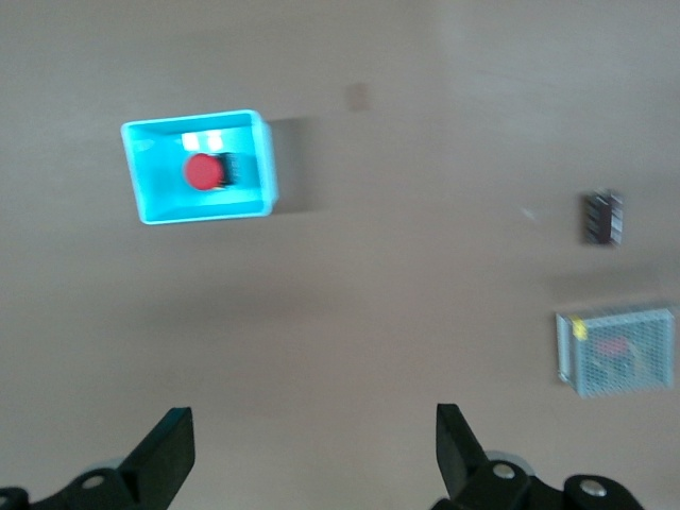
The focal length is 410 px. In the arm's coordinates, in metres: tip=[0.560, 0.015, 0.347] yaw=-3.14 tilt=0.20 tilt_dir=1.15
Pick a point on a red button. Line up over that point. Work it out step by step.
Red button: pixel (204, 170)
Spot straight below the gripper: (357, 232)
Offset right in the image ≈ -0.155 m
Offset up in the image ≈ 0.083 m
Image right, in the arm's axes = (cos(yaw), sin(yaw)) = (cos(-3.14), sin(-3.14)) = (-1.000, -0.002)
Image up, in the arm's axes = (-sin(yaw), cos(yaw)) = (0.002, -1.000)
Move = offset right × image right + offset up × image up = -0.155 × (-1.000, -0.002) + 0.083 × (0.002, -1.000) = (0.155, -0.083) m
New position = tip + move = (0.560, 0.015) + (0.155, -0.083) = (0.715, -0.068) m
Length of the move = √(0.155² + (-0.083)²) = 0.176 m
Lined up to begin with (within 0.02 m)? 0.176 ≥ 0.02, so no
